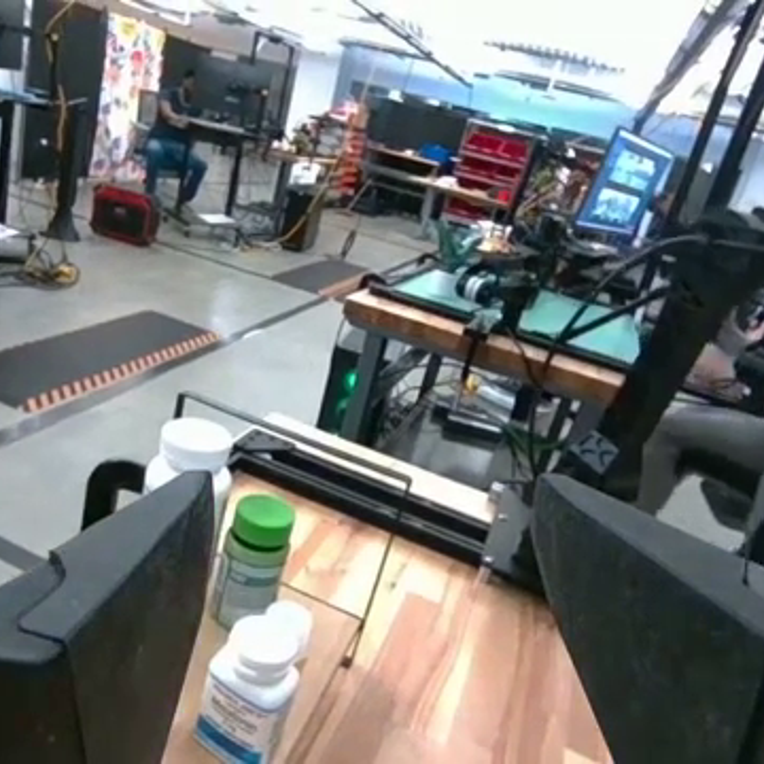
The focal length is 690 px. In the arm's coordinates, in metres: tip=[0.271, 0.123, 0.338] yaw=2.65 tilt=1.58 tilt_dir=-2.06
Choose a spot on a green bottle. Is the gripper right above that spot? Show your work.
Green bottle: at (257, 554)
Spot straight below the gripper: below the image
Offset right in the image ≈ -0.012 m
Offset up in the image ≈ 0.326 m
Image right, in the arm's axes = (cos(yaw), sin(yaw)) = (cos(2.65), sin(2.65)) = (-0.882, 0.472)
Image up, in the arm's axes = (-sin(yaw), cos(yaw)) = (-0.472, -0.882)
Move = offset right × image right + offset up × image up = -0.012 × (-0.882, 0.472) + 0.326 × (-0.472, -0.882) = (-0.143, -0.293) m
New position = tip + move = (0.271, 0.123) + (-0.143, -0.293) = (0.128, -0.170) m
Distance to move = √((-0.143)² + (-0.293)²) = 0.326 m
Lined up (within 0.02 m)? 0.326 ≥ 0.02, so no
